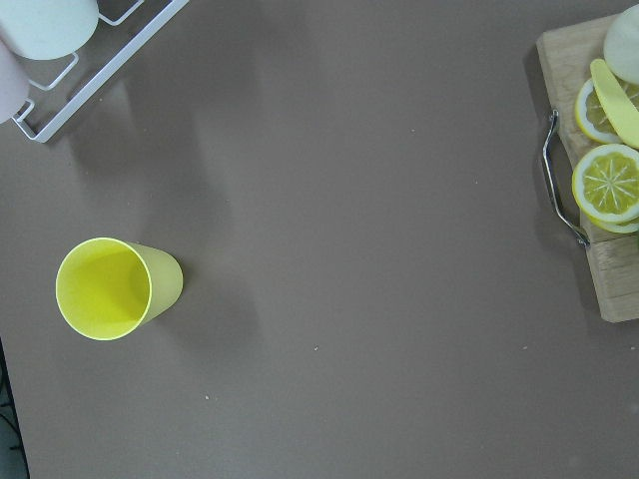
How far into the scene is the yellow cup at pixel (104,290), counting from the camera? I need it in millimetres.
372 mm

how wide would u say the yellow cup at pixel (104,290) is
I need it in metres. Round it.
0.09 m

